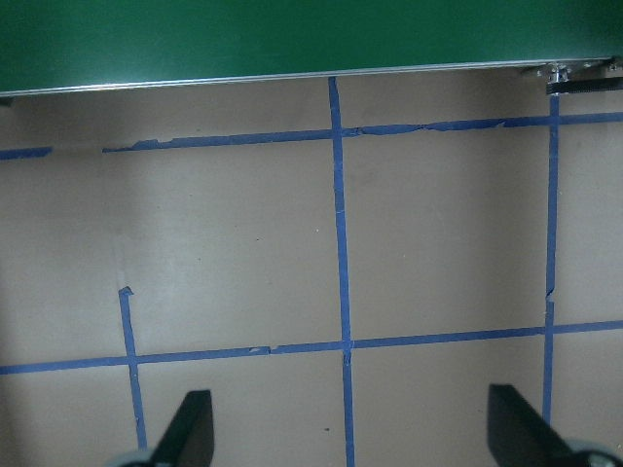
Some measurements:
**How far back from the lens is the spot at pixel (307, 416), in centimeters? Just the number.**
53.6

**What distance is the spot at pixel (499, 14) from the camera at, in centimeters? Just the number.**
40.4

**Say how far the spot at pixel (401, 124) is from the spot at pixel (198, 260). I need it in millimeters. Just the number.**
269

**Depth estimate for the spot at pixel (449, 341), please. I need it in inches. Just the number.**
20.8

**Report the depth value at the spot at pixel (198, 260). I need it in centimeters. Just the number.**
50.2

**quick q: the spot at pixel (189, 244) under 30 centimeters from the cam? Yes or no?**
No.

